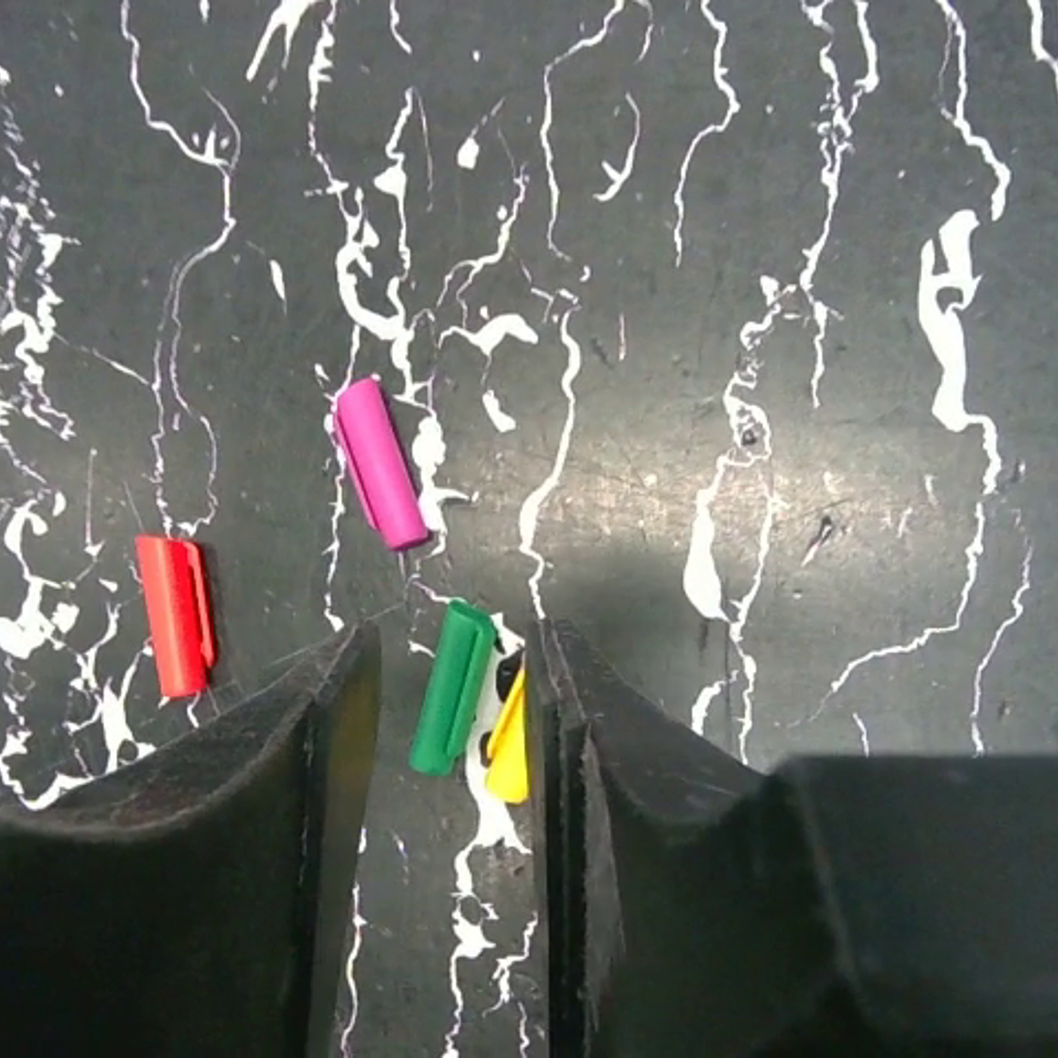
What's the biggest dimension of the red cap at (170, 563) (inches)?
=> ~1.6 inches.
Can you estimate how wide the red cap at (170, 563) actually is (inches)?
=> ~0.6 inches.
